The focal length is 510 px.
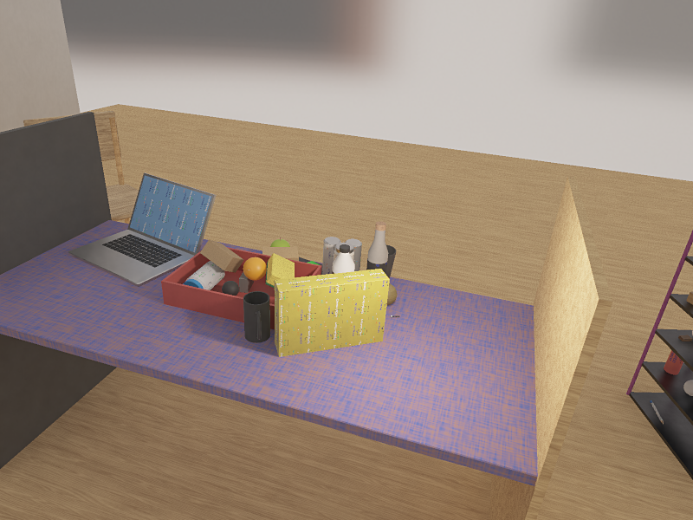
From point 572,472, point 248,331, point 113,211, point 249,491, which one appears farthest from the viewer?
point 113,211

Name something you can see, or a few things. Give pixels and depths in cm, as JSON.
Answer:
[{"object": "box", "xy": [329, 311], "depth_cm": 124.0}, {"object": "laptop", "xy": [153, 233], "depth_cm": 177.3}, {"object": "sponge", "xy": [278, 269], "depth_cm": 144.3}]

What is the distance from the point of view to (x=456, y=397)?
3.820 ft

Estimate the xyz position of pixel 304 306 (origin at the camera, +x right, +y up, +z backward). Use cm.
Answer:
(-10.0, -11.1, -121.0)

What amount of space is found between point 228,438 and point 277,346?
2.484 ft

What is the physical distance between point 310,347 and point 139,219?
3.019 ft

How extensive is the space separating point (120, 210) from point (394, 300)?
1618mm

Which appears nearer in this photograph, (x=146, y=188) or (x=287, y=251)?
(x=287, y=251)

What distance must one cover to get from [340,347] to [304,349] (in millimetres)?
97

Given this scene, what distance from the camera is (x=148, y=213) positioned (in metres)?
1.793

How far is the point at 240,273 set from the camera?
161.1cm

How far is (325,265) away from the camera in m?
1.585

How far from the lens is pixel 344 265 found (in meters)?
1.409

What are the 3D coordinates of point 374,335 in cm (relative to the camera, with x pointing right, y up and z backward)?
(7.3, -19.8, -132.1)

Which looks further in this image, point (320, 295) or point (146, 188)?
point (146, 188)

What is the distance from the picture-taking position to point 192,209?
1703mm

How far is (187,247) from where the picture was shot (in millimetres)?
1698

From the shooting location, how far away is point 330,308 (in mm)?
1237
